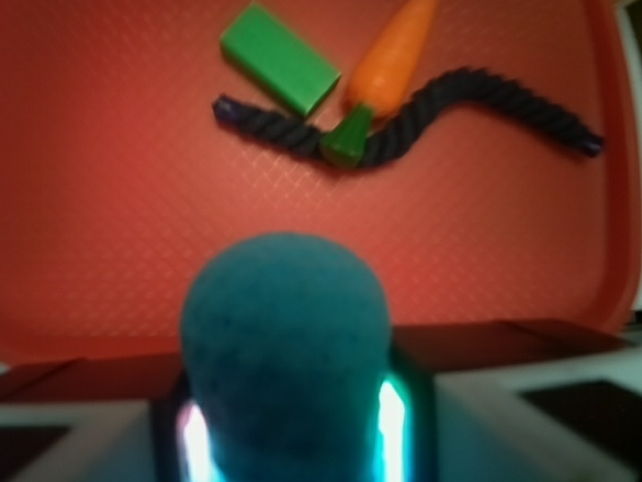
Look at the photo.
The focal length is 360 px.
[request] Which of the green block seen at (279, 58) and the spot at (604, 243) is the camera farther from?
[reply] the spot at (604, 243)
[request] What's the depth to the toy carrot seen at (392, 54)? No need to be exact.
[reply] about 0.19m
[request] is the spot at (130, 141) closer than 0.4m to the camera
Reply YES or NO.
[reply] YES
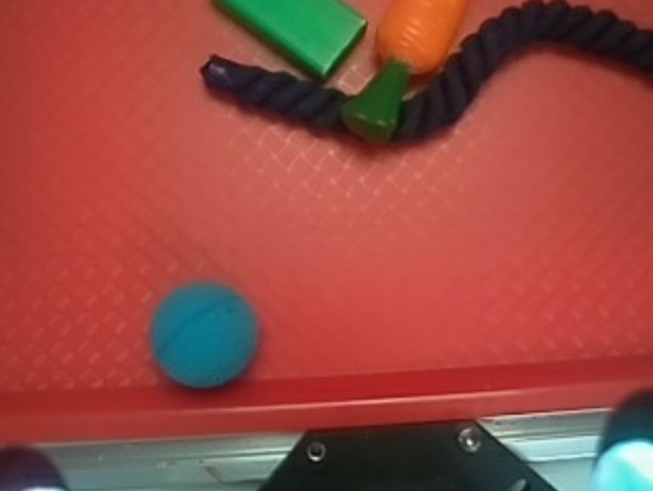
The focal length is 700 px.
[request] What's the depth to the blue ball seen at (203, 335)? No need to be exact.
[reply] about 0.26m
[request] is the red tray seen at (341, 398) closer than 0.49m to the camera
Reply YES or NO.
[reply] YES
